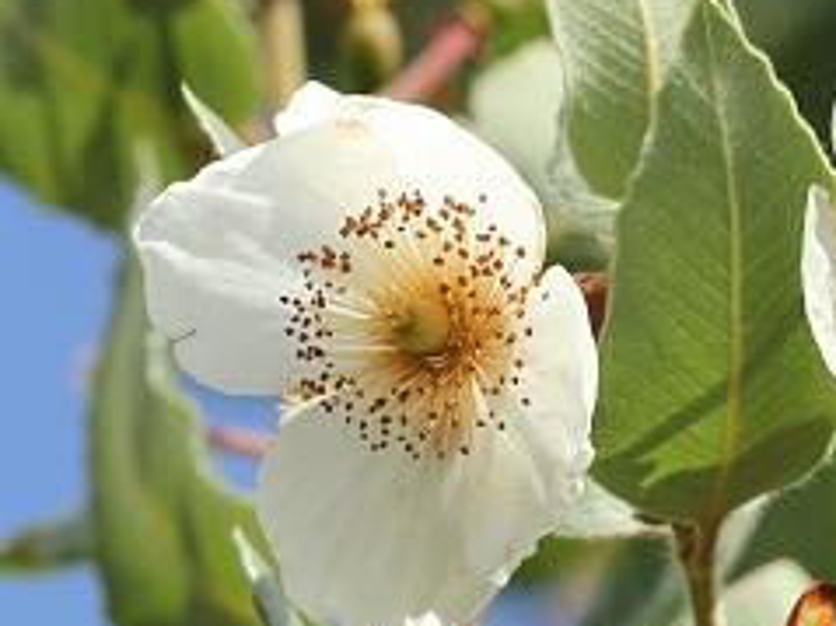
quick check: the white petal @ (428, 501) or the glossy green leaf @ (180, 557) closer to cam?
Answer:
the white petal
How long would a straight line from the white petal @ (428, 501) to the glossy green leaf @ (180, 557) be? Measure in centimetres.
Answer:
about 14.7 centimetres
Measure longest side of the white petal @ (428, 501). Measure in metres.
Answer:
about 0.037 metres
